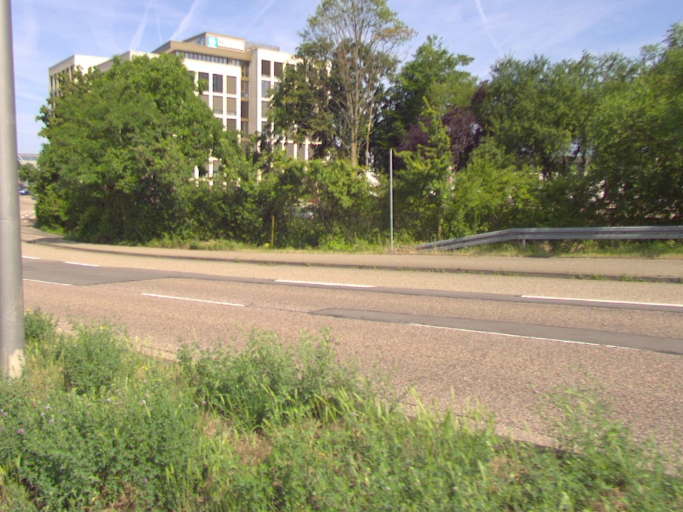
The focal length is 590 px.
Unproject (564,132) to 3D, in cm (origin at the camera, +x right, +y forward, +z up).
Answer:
(1042, 2852, 570)

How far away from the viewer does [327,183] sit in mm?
23388

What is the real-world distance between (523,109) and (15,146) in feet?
92.6

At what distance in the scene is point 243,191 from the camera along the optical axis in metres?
25.1

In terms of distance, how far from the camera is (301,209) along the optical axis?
27312 millimetres

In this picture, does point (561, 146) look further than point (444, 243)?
Yes

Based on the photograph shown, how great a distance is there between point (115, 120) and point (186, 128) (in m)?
8.09

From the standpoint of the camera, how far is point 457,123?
107 feet

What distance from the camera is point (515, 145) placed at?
30.3 metres

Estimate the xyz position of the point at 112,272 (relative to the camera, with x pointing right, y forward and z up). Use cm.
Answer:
(-719, 1785, -52)

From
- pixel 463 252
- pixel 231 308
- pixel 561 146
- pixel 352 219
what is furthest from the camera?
pixel 561 146

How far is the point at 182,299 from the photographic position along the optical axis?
1074 centimetres

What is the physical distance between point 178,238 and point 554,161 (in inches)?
837

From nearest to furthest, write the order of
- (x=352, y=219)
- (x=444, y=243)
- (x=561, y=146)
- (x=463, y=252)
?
(x=463, y=252)
(x=444, y=243)
(x=352, y=219)
(x=561, y=146)

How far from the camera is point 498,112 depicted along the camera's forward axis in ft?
109

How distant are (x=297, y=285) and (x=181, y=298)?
302cm

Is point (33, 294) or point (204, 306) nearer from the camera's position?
point (204, 306)

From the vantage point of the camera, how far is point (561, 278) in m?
13.5

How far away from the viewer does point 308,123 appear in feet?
152

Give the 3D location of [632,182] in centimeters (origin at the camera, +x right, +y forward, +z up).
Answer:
(1006, 2146, 251)

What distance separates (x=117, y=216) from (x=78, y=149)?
4.43 meters

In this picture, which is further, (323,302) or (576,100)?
(576,100)

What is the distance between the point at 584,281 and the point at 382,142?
32.1m
